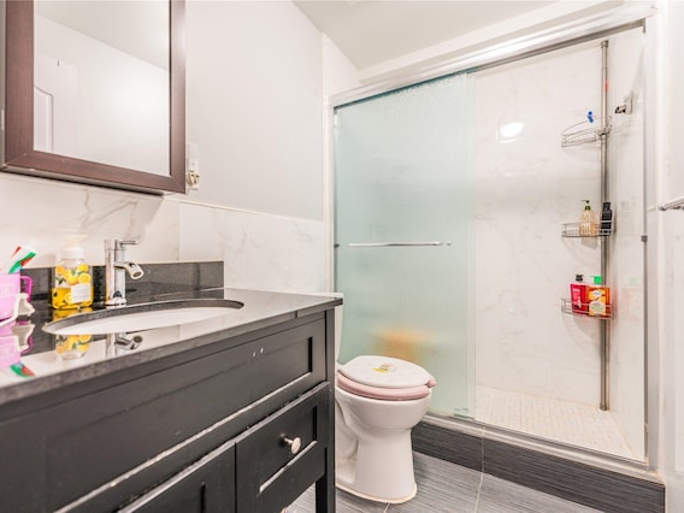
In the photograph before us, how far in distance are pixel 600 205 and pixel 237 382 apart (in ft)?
6.96

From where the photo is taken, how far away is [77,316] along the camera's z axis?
0.69 meters

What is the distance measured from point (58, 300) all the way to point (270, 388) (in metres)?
0.53

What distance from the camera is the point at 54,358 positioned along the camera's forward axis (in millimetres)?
402

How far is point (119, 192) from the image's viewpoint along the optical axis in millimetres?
933

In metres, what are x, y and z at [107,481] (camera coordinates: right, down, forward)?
(-0.30, 0.29, 0.43)

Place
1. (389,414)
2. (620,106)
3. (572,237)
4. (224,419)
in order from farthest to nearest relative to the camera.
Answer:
(572,237), (620,106), (389,414), (224,419)

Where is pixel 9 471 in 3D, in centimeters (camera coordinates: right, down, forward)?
(-34, 22, 34)

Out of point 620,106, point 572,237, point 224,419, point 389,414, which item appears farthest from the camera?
point 572,237

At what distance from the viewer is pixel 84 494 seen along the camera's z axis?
1.33 ft

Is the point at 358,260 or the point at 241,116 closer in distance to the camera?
the point at 241,116

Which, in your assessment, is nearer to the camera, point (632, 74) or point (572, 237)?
point (632, 74)

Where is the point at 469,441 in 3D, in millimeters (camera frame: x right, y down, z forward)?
(572, 833, 1500)

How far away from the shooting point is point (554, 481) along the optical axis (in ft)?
4.38

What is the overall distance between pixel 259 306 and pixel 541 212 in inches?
75.7

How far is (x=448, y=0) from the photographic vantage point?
1.70 m

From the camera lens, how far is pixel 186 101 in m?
1.12

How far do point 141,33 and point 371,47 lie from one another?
1513 mm

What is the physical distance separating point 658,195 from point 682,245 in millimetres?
296

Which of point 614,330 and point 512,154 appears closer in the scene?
point 614,330

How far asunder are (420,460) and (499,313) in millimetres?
1053

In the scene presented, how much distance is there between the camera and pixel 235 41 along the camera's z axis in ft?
4.39

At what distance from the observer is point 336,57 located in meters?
2.05
